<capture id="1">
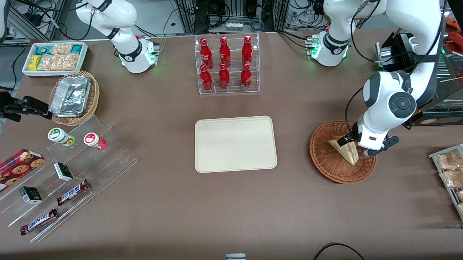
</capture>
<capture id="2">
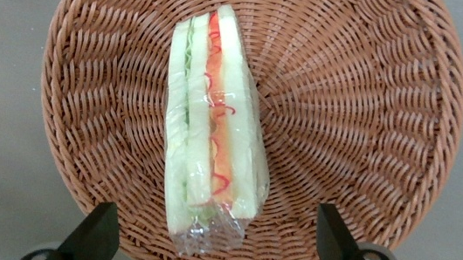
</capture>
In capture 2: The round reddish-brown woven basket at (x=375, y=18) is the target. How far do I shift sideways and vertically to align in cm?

Right 10.8 cm, then up 9.8 cm.

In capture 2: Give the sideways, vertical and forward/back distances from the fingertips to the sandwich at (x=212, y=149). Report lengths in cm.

Left 0.5 cm, then up 2.2 cm, then forward 2.4 cm.

